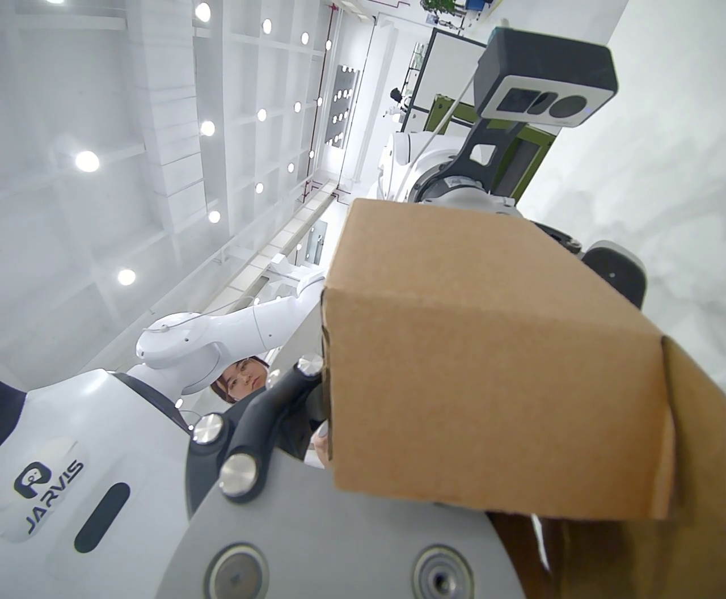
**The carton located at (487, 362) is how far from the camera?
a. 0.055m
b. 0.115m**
a

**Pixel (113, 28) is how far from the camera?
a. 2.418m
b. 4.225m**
a

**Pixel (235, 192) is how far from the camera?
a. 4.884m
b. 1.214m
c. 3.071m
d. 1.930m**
a

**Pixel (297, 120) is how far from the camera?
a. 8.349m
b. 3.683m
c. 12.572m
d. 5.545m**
d

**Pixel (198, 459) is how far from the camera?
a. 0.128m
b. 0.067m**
b

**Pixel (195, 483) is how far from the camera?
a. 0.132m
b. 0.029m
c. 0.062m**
c

